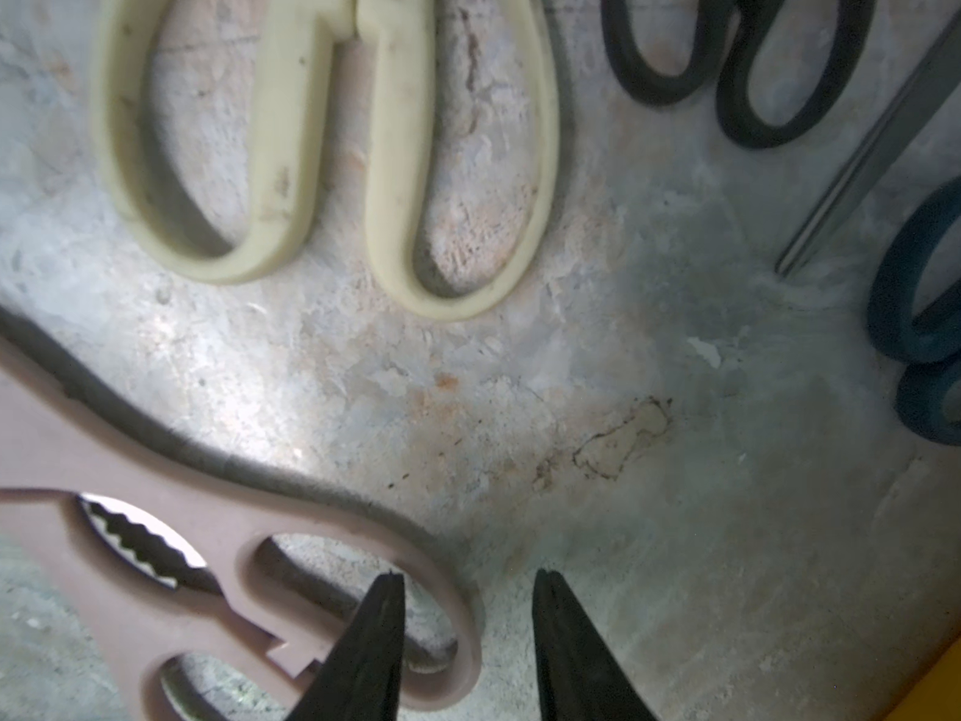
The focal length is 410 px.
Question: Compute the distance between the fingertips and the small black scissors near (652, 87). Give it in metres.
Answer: 0.11 m

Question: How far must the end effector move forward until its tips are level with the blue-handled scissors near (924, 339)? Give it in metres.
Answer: 0.04 m

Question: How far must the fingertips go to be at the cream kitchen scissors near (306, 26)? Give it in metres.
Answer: 0.11 m

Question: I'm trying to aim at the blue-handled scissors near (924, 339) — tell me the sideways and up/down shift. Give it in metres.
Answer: 0.12 m right, then 0.04 m up

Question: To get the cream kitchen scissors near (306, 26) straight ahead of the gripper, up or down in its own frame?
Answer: up

